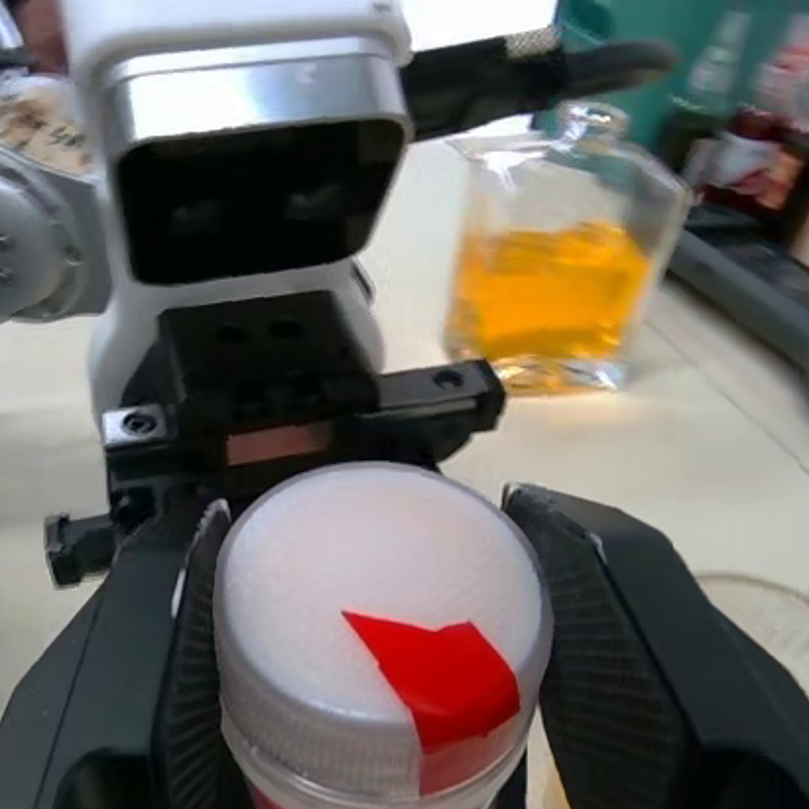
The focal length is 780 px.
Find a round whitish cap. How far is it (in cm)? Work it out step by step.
Location: (384, 630)
Edges: (219, 649), (548, 649)
Span in the image = 548 - 219 = 329 px
Actual span ≈ 3.2 cm
Distance from the camera = focal length × actual span / span in the image = 780 × 3.2 / 329 = 7.6 cm
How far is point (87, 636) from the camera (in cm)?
6.8
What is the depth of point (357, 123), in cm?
9.8
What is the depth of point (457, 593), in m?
0.078
